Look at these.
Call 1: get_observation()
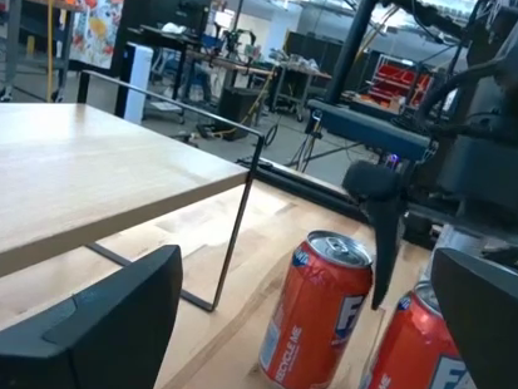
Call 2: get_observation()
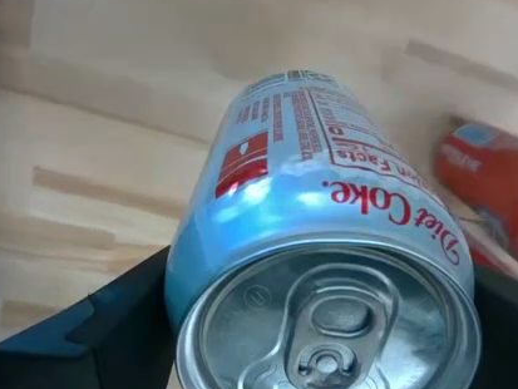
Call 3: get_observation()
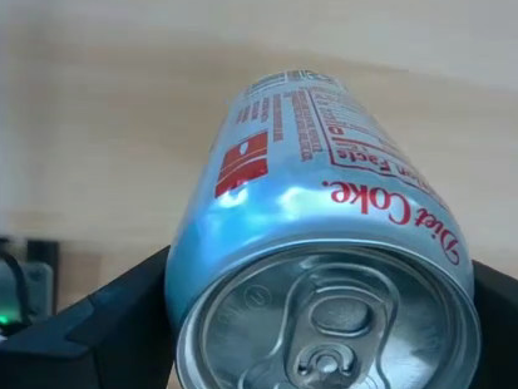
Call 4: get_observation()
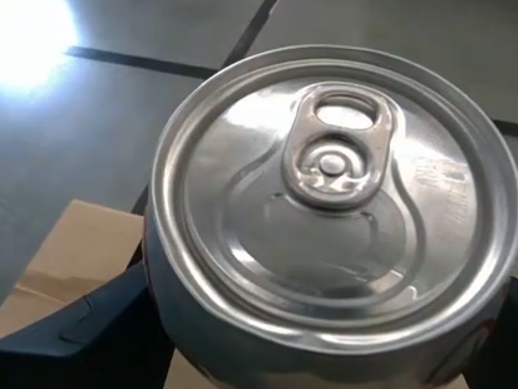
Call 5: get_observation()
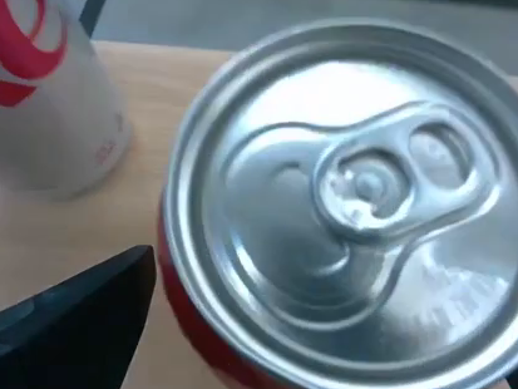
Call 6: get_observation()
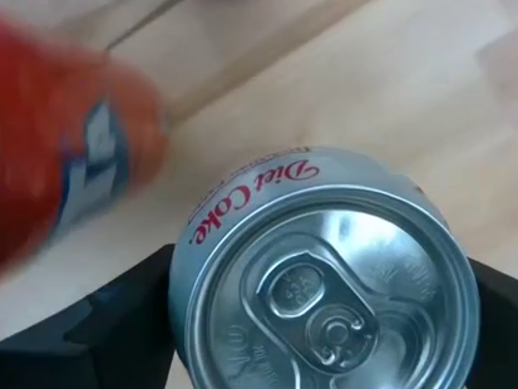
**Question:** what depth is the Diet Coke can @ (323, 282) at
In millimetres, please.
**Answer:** 74 mm

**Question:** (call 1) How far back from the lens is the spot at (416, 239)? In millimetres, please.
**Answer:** 733 mm

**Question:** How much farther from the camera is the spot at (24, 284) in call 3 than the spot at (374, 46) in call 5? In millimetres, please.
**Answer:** 256 mm

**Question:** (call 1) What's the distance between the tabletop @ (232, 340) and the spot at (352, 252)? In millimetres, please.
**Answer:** 143 mm

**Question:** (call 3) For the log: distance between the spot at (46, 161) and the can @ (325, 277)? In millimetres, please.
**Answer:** 169 mm

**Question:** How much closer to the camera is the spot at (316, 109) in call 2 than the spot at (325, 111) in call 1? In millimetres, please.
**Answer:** 1151 mm

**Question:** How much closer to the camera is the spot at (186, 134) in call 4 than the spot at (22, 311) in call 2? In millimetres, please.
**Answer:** 296 mm

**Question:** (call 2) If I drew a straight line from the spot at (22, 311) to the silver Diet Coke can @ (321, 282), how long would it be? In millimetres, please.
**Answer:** 393 mm

